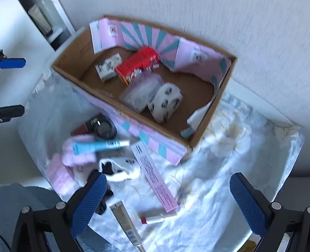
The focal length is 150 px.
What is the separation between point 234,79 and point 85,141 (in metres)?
0.332

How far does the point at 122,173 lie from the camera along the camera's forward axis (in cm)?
25.9

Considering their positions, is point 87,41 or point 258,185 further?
point 87,41

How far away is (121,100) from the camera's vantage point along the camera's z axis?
12.40 inches

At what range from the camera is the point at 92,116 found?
324mm

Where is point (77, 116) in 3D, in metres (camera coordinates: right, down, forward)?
(-0.197, -0.023, 0.335)

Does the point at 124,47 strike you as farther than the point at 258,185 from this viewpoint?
Yes

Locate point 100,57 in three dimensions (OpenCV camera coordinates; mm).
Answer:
(-166, -204, 385)

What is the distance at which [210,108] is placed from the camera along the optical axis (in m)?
0.183

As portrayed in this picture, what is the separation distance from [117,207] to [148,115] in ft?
0.644

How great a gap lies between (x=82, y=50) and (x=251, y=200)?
1.474 feet

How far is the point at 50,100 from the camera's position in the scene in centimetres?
36.1

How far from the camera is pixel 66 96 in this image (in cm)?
36.0

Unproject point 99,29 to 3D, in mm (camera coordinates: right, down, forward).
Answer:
(-154, -257, 314)

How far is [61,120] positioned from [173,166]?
12.32 inches

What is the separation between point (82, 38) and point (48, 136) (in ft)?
0.912

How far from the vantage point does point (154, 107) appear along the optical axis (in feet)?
0.925

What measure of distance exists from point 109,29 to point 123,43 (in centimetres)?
6.1

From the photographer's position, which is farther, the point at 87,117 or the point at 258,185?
the point at 87,117

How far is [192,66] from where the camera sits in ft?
0.942

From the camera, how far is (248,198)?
70mm
